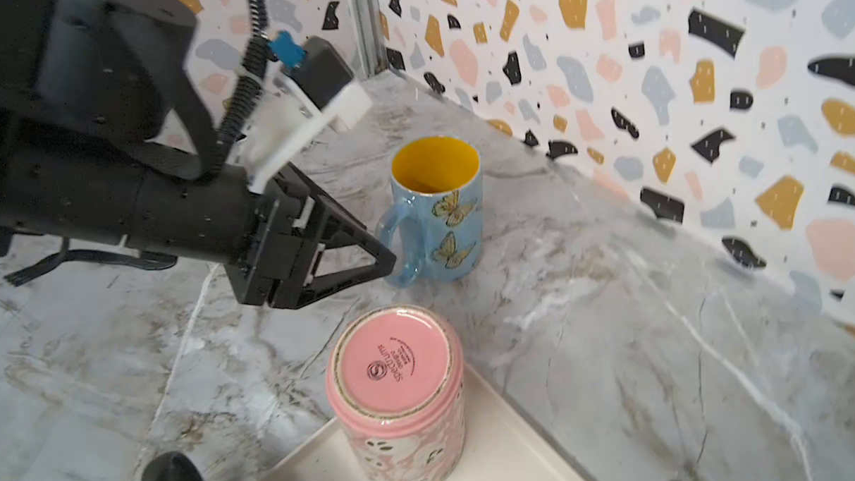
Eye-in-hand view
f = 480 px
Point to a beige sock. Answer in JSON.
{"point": null}
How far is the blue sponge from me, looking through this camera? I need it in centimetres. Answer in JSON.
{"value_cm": null}
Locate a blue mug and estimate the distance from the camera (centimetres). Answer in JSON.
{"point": [438, 228], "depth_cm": 43.4}
